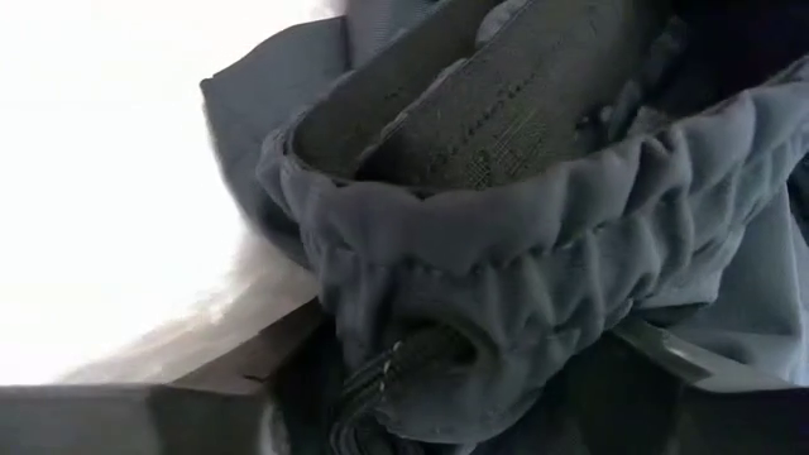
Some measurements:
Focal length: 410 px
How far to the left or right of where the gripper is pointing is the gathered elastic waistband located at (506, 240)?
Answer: For the gathered elastic waistband located at (506, 240): 5 millimeters right.
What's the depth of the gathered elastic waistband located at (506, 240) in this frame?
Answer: I'd say 64 millimeters.
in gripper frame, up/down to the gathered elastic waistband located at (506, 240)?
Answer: About 32 millimeters up.
